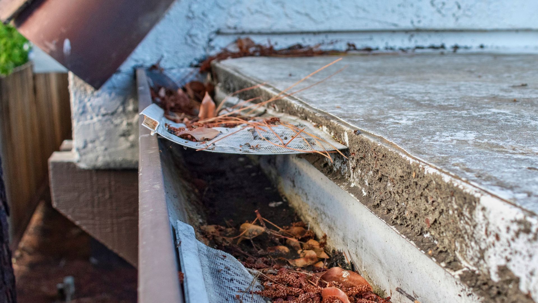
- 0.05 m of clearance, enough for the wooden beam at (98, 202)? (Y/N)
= N
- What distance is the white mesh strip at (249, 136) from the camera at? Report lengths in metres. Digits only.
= 0.359
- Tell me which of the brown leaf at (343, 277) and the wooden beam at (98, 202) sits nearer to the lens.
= brown leaf
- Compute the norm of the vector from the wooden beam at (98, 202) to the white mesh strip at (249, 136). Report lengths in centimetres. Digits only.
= 42.4
